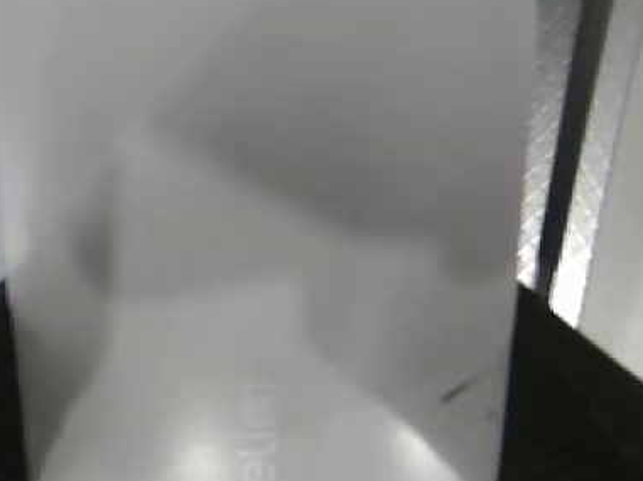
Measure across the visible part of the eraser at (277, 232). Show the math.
Real size ≈ 5.6 cm
Edges: (4, 232), (517, 232)
Apparent size = 517 - 4 = 513 px
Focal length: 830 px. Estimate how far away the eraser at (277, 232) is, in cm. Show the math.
Distance = focal length × real size / apparent size = 830 × 5.6 / 513 = 9.1 cm
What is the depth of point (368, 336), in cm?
9.2
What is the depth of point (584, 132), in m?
0.12
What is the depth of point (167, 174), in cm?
8.7
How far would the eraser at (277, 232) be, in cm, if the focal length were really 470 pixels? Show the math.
Distance = focal length × real size / apparent size = 470 × 5.6 / 513 = 5.1 cm
